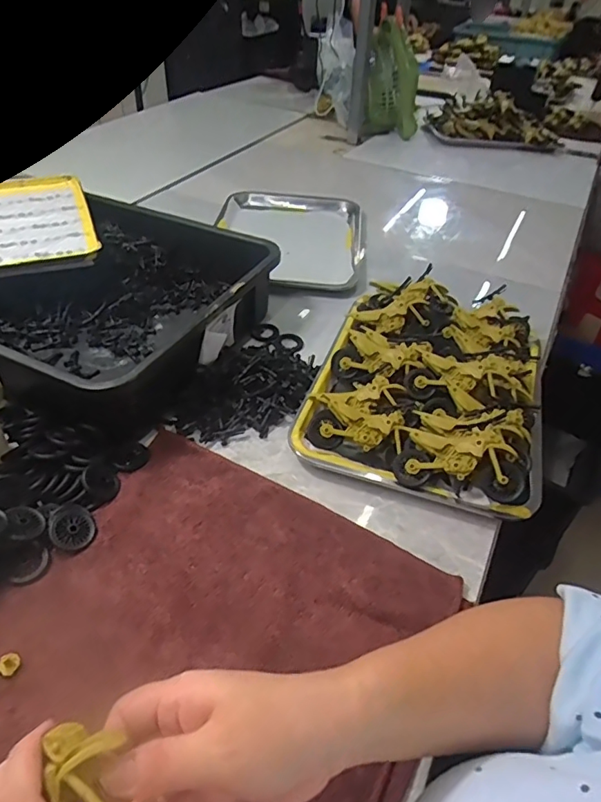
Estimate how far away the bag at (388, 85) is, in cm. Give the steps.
Opposite edges: (393, 16), (386, 132)
Real size ≈ 31.0 cm
Apparent size = √((393 − 386)² + (132 − 16)²) = 116 px
Focal length ≈ 520 px
Depth = focal length × real size ÷ apparent size = 520 × 31.0 ÷ 116 = 139.0 cm
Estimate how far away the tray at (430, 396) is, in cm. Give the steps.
Opposite edges: (294, 422), (541, 423)
Real size ≈ 29.4 cm
Apparent size = √((541 − 294)² + (423 − 422)²) = 247 px
Depth = focal length × real size ÷ apparent size = 520 × 29.4 ÷ 247 = 61.9 cm
